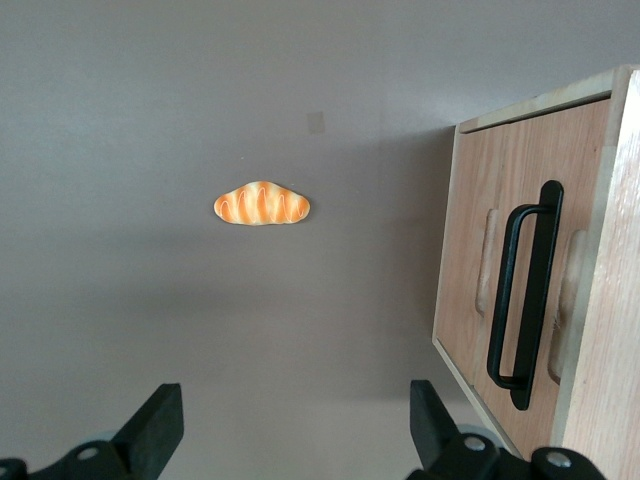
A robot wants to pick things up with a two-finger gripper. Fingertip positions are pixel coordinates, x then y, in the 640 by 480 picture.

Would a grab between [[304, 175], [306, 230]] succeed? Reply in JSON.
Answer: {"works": false, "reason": "slips"}

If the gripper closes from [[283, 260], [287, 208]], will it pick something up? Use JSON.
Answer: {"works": false, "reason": "finger_hits_object"}

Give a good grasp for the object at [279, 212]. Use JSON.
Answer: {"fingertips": [[263, 174], [264, 229]]}

